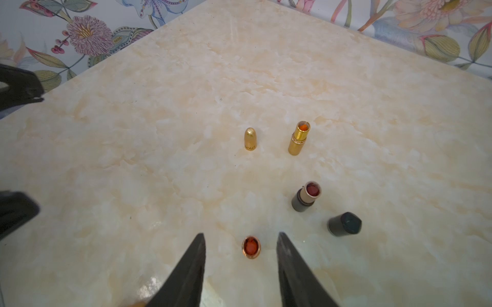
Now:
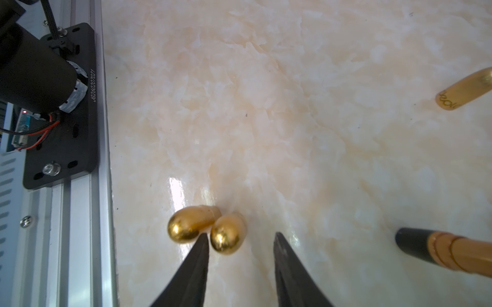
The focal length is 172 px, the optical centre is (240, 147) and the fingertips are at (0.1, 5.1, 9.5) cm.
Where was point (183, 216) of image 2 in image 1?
out of view
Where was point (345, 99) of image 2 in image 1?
[195, 171]
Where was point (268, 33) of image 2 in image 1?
[135, 147]
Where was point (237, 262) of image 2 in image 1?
out of view
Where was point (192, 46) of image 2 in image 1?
[76, 182]
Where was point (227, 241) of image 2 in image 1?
out of view
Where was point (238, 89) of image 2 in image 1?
[120, 200]
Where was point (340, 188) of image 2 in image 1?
[205, 235]
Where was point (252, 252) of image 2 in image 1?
out of view
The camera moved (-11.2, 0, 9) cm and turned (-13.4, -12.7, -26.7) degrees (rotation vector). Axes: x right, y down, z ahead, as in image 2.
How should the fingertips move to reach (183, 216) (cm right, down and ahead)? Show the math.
In image 1: out of view, so can't triangulate
Depth by eye ≈ 8.7 cm
Right of the camera ≈ -2.9 cm
Down from the camera ≈ 3.3 cm
From the fingertips = (right, down, depth) − fingertips = (-2.9, 3.3, 8.7) − (0.1, 5.1, 9.5) = (-3.0, -1.8, -0.8) cm
Is that point where the fingertips would close? no
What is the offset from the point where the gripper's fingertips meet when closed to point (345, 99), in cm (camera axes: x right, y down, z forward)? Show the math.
In image 1: (195, 171)
Lens distortion: small
With the camera's turn undone = (195, 171) rotated by (13.4, 12.7, 26.7) degrees = (236, 118)
Parallax in x = 236 − 345 = -109 px
Pixels from centre = 236 − 240 = -4 px
Depth = (focal length × move right − pixels from centre × move ahead) ÷ parallax = (172 × (-11.2) − (-4) × 9) ÷ (-109) = (-1926.4 − (-36)) ÷ (-109) = -1890.4 ÷ (-109) = 17.3 cm
Right of the camera ≈ 10.6 cm
Down from the camera ≈ -4.4 cm
From the fingertips = (right, down, depth) − fingertips = (10.6, -4.4, 17.3) − (0.1, 5.1, 9.5) = (10.5, -9.5, 7.8) cm
Is that point where the fingertips would close? no
